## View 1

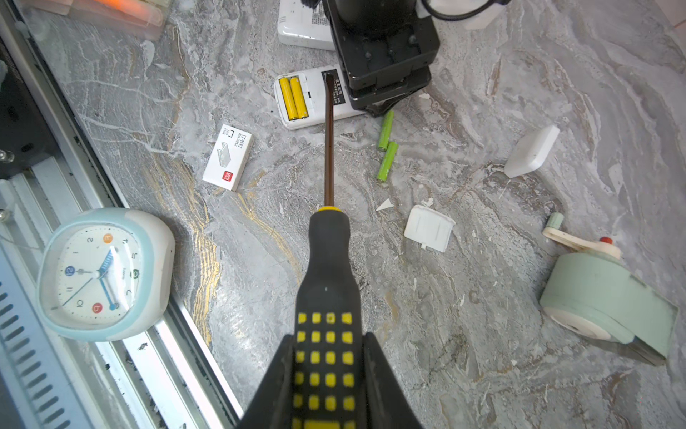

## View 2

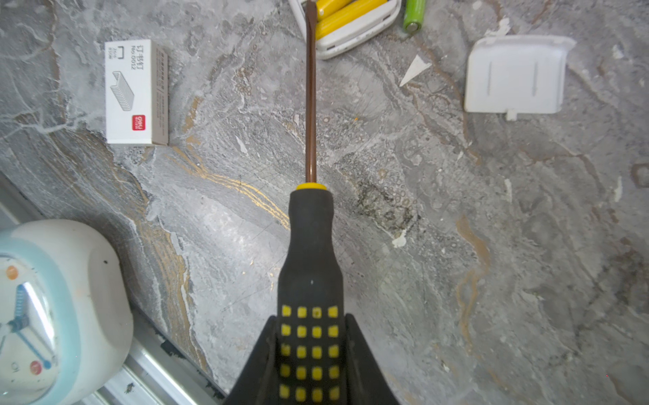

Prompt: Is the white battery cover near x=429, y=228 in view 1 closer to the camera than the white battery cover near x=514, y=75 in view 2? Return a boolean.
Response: False

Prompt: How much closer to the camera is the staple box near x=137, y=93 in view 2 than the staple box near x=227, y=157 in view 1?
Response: 10.2 centimeters.

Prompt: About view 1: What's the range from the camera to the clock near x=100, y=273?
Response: 20.0 centimeters.

